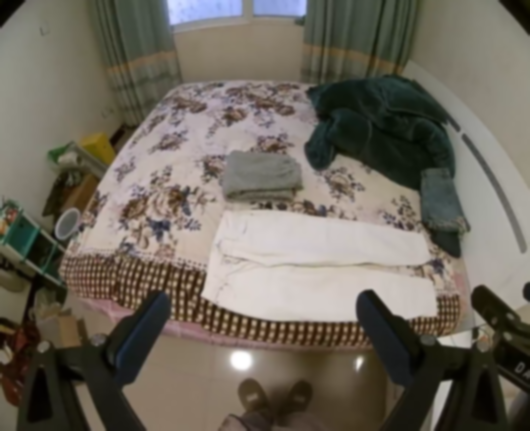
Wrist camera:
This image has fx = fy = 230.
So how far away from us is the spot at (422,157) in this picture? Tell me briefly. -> Maybe 36.4 in.
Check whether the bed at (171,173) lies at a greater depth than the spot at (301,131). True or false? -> False
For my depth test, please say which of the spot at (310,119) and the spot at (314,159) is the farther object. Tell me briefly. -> The spot at (310,119).
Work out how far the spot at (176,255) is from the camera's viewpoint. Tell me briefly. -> Estimated at 29.2 in.
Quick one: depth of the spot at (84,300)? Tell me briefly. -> That's 26.3 in.
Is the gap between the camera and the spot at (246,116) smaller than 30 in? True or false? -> False
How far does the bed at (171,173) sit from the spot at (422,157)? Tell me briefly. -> The distance is about 48.9 in.
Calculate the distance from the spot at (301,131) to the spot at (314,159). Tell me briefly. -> That's roughly 9.5 in.
